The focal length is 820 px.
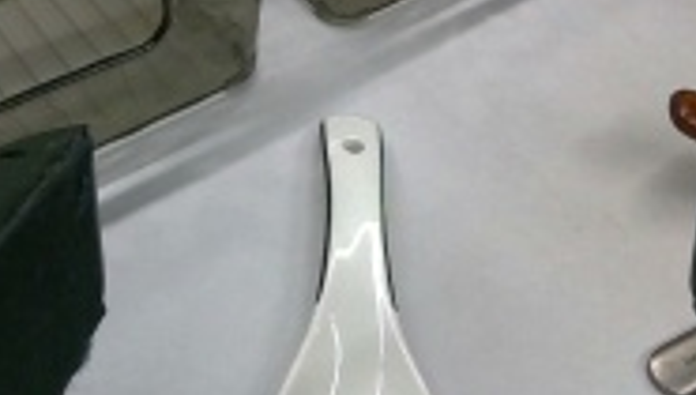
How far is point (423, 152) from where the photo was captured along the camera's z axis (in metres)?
0.24

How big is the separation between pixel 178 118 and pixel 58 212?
154mm

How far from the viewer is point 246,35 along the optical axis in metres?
0.23

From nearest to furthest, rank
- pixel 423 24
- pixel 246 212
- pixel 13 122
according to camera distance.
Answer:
pixel 13 122
pixel 246 212
pixel 423 24

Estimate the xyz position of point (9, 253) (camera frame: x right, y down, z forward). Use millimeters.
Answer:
(-30, 5, 74)

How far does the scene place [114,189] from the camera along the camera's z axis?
21.7 cm

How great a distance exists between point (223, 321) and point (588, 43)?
16.1 cm

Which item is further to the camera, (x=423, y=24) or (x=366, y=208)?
(x=423, y=24)

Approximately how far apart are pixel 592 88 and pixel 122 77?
150 mm

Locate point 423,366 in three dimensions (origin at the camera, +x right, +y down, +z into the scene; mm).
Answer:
(18, 39, 197)

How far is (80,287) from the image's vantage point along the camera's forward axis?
0.301 feet

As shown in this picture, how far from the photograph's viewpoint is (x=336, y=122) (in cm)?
23.1

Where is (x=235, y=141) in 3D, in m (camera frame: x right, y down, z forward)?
(-0.032, -0.016, 0.233)

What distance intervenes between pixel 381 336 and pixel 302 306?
0.03m

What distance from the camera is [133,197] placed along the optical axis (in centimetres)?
21.6

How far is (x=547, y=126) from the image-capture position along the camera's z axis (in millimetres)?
251

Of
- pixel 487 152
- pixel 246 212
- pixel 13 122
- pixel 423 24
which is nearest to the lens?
pixel 13 122

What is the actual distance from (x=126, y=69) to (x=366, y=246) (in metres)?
0.08

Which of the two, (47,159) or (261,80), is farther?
(261,80)

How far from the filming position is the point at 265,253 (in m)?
0.21

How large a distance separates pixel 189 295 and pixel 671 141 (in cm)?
15.4

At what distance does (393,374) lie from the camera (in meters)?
0.18

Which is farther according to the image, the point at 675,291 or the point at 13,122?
the point at 675,291
